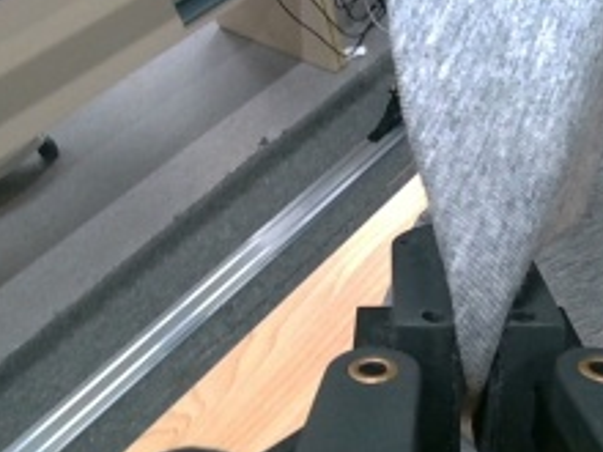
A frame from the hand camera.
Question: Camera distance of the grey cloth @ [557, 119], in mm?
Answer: Roughly 76 mm.

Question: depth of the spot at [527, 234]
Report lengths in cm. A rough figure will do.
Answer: That's 8 cm.

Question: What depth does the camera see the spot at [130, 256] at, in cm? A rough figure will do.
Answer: Around 143 cm.

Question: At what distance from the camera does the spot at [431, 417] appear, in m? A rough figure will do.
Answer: 0.08 m or so.

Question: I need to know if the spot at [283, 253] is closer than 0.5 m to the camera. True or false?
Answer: False

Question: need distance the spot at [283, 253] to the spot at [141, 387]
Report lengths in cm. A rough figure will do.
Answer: 39 cm

